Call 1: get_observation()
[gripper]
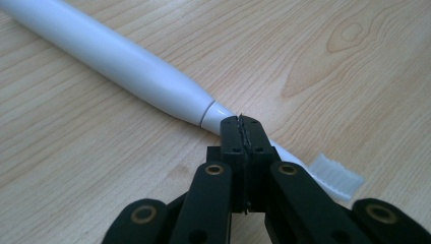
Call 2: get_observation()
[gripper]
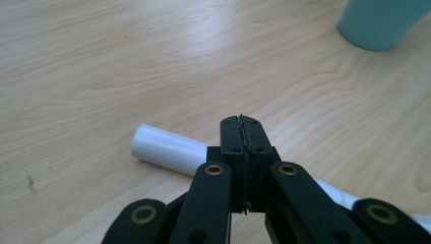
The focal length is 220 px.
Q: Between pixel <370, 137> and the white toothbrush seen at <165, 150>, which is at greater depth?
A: pixel <370, 137>
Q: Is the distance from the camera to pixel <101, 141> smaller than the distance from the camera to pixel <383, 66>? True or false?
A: true
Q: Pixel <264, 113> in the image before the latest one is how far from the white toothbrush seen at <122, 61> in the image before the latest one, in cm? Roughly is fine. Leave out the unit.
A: 9
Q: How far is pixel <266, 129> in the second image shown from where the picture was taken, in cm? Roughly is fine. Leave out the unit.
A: 19
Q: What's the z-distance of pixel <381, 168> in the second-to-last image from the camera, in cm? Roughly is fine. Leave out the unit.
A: 13
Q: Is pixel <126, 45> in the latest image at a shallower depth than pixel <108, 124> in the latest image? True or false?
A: false
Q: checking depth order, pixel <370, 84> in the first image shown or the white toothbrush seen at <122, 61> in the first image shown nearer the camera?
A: white toothbrush seen at <122, 61> in the first image shown
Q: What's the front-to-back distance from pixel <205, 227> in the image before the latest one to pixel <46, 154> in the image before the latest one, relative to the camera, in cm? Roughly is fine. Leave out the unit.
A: 6
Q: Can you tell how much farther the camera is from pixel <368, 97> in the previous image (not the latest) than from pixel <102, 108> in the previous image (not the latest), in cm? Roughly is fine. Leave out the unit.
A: 2
